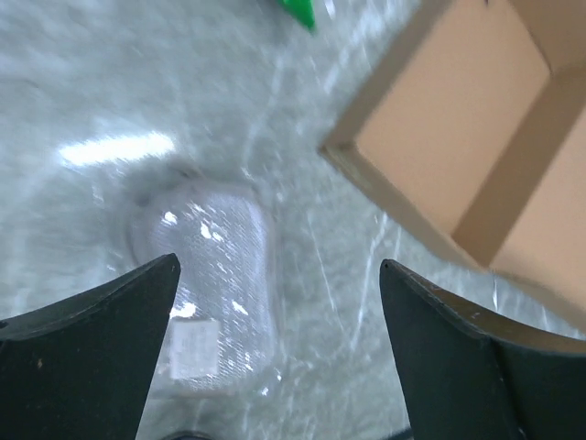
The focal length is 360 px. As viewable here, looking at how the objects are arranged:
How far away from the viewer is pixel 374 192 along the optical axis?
0.317m

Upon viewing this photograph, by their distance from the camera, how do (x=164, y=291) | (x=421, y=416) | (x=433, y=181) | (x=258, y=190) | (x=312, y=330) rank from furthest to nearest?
(x=433, y=181) → (x=312, y=330) → (x=258, y=190) → (x=164, y=291) → (x=421, y=416)

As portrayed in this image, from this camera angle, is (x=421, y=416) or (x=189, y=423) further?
(x=189, y=423)

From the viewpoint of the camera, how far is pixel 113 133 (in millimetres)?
255

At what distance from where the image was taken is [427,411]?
97mm

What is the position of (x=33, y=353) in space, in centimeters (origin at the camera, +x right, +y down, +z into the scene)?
(-4.9, 2.5, 6.7)

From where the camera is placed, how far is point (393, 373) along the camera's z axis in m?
0.382

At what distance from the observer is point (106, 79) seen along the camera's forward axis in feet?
0.816

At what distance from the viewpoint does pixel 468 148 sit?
0.378 metres

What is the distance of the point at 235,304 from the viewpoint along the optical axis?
1.005 feet

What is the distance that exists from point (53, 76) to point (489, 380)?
29.0 cm

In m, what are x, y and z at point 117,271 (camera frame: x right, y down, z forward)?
(-0.131, 0.037, 0.268)

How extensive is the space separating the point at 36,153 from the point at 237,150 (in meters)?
0.139

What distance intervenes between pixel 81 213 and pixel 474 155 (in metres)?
0.375

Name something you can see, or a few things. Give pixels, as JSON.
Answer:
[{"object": "clear plastic package", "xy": [206, 294]}]

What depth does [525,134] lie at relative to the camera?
390 mm

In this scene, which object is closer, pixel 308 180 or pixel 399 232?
pixel 308 180

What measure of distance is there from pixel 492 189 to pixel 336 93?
20.2 cm
